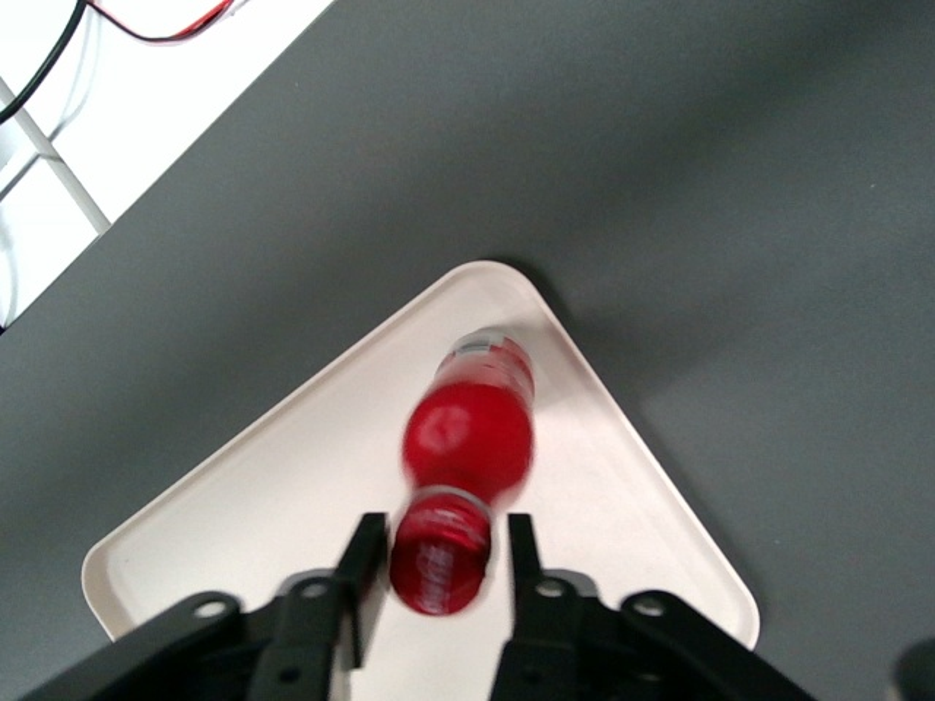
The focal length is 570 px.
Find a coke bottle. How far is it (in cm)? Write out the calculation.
Position in the image: (468, 438)
Edge pixels: (404, 469), (525, 480)
Apparent size = √((525 − 404)² + (480 − 469)²) = 121 px
Real size ≈ 3.6 cm
Depth = focal length × real size / apparent size = 570 × 3.6 / 121 = 17.0 cm
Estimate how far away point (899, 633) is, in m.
0.289
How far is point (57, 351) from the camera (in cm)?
36.4
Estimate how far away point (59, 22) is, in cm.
34.8
